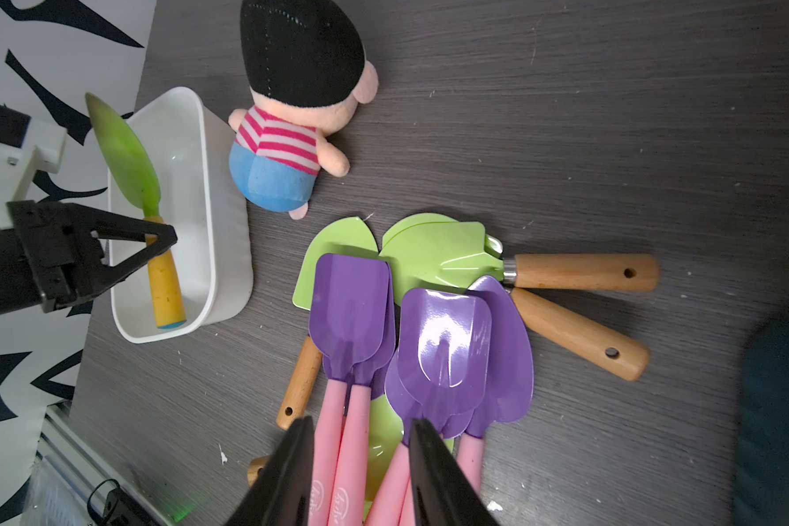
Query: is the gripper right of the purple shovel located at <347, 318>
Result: yes
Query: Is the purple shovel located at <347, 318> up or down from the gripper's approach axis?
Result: down
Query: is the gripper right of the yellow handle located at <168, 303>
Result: yes
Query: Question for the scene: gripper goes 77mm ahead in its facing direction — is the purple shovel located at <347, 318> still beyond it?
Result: yes
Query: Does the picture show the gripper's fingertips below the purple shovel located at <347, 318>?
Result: yes
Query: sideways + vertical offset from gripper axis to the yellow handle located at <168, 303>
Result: left 0.185m, down 0.065m
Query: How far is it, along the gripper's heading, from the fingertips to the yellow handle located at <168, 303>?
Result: 0.164m
